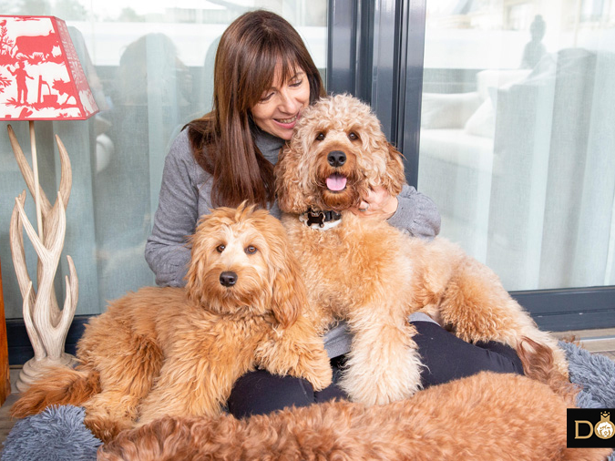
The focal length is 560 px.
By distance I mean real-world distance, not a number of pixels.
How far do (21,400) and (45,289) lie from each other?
591 mm

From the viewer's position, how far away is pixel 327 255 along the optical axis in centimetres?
154

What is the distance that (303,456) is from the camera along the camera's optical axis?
104 cm

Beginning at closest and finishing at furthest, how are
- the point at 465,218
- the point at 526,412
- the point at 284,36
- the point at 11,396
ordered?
the point at 526,412 < the point at 284,36 < the point at 11,396 < the point at 465,218

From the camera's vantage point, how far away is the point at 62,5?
2270 millimetres

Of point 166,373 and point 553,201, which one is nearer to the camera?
point 166,373

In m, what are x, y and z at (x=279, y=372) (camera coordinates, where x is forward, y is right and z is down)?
(1.39, -0.07, 0.35)

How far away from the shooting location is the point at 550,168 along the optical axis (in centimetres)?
274

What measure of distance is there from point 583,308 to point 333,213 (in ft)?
6.14

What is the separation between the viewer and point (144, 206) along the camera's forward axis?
2521mm

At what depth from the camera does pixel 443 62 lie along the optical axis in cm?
255

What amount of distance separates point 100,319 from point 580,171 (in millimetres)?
2321

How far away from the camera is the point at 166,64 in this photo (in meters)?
2.39

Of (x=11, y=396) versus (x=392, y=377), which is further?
(x=11, y=396)

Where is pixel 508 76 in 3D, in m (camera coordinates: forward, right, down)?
(2.63, 0.94, -0.72)

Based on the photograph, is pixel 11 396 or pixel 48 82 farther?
pixel 11 396

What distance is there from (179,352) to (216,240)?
0.28m

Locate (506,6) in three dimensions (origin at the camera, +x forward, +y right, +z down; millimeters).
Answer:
(2549, 899, -1013)

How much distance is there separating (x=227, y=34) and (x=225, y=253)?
2.40 ft

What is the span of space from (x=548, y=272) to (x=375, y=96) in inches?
52.0

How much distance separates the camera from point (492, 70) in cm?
261

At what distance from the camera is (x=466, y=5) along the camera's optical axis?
8.21 ft

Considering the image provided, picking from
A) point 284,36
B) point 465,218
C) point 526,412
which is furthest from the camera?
point 465,218
